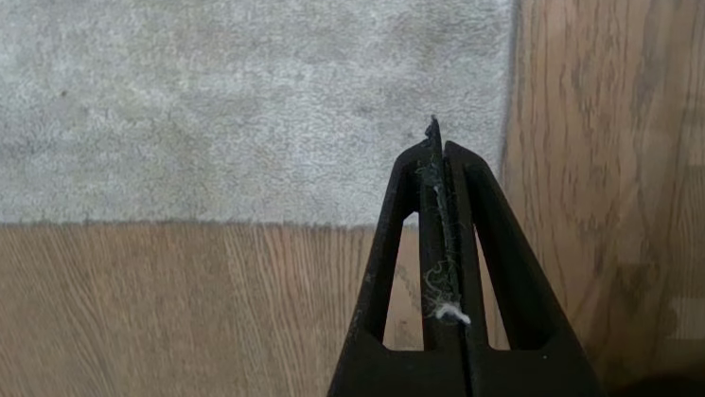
How far is the surface at column 582, row 214 away from the surface at column 42, row 78?
A) 26.7 inches
B) 64.3 inches
C) 41.5 inches
D) 17.2 inches
D)
Give me the range from the camera to the surface at column 190, row 59.
A) 34.5 inches
B) 66.5 inches
C) 17.9 inches
C)
Report the depth value at the rug located at column 160, row 33.
A) 8.5 inches
B) 17.7 inches
B)
Tell me the distance between the camera and the surface at column 42, row 78.
A) 40.9 inches
B) 27.6 inches
C) 60.5 inches
D) 18.6 inches
D)
Can you tell me which is farther away, the surface at column 595, row 5 or the surface at column 69, row 270?
A) the surface at column 69, row 270
B) the surface at column 595, row 5
A)
How far away from the viewer does the surface at column 186, row 172 sit?
A) 19.4 inches
B) 41.1 inches
A)
Estimate the distance between the camera and the surface at column 582, row 214.
A) 39.9 inches
B) 19.5 inches
B)
